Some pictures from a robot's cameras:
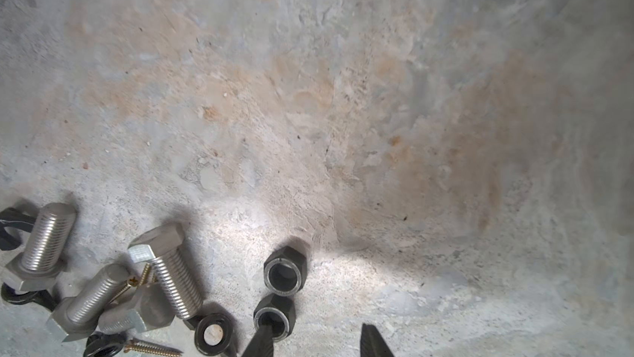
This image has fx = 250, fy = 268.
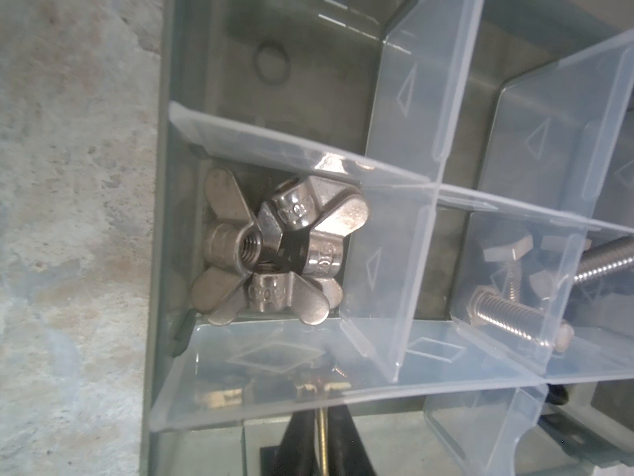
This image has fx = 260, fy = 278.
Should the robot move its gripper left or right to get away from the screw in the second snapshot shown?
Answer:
left
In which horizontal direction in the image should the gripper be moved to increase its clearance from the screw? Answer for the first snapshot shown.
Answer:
right
